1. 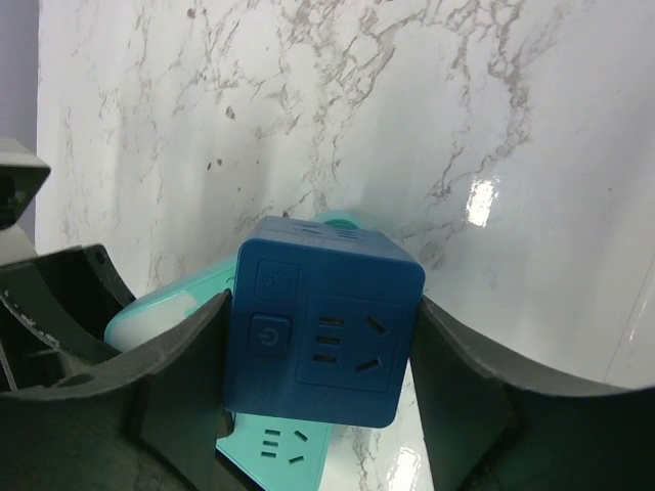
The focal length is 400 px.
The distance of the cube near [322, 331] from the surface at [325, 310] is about 0.7 cm.
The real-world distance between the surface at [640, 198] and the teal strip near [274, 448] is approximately 18.5 cm.
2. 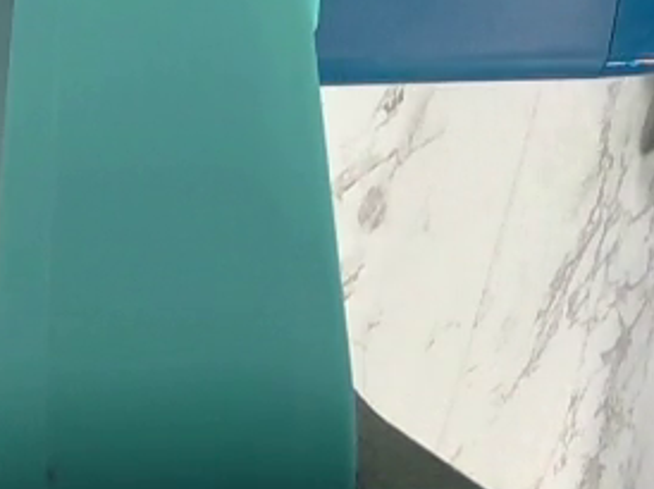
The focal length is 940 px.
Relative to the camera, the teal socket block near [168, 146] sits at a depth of 8.4 cm.
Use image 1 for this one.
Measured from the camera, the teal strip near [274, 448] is 19.2 cm away.
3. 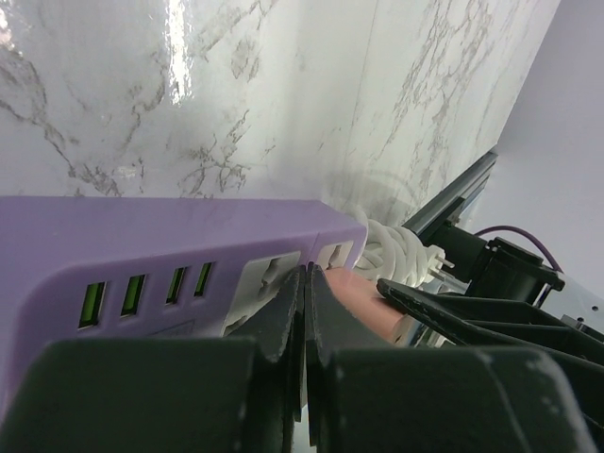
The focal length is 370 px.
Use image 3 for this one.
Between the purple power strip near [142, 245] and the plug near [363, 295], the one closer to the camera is the purple power strip.
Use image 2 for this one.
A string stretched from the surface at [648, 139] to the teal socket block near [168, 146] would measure 35.9 cm.
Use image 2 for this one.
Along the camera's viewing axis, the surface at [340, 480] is 7.7 cm out.
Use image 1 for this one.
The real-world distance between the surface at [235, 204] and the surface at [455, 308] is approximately 15.8 cm.
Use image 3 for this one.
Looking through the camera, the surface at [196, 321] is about 10.8 cm away.
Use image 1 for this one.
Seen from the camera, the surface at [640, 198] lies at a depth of 14.1 cm.
